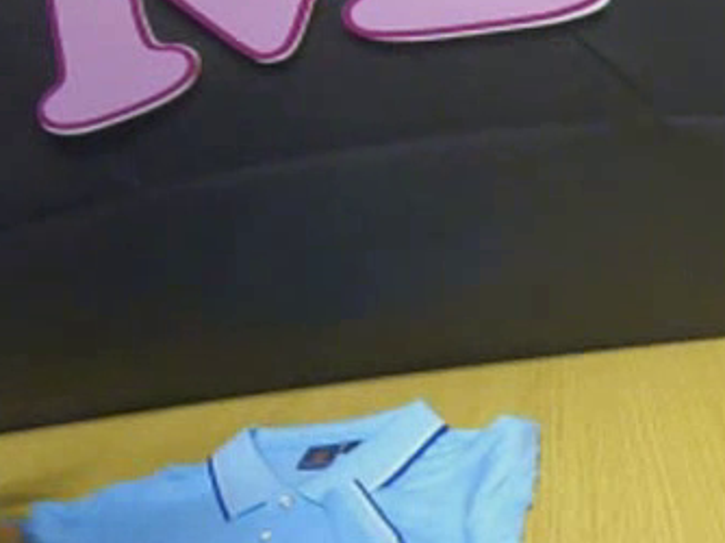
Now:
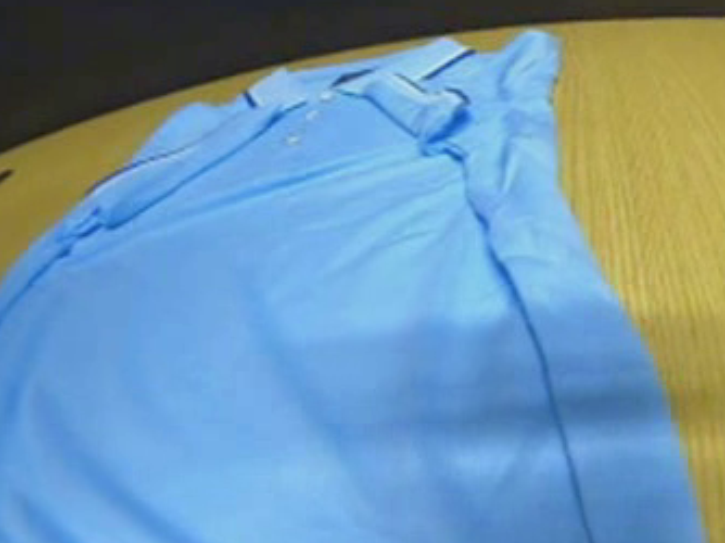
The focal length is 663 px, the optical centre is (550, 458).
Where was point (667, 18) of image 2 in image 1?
[663, 349]
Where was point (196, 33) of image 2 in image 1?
[155, 351]
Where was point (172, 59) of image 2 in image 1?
[136, 375]
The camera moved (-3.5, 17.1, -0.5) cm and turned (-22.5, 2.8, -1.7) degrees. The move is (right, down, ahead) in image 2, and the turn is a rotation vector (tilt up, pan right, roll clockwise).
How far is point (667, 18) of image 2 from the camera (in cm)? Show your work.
In image 1: (663, 349)
Lens distortion: too large to triangulate
Estimated depth ≈ 47.0 cm
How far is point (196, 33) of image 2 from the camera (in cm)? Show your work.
In image 1: (155, 351)
Lens distortion: too large to triangulate
Estimated depth ≈ 43.5 cm
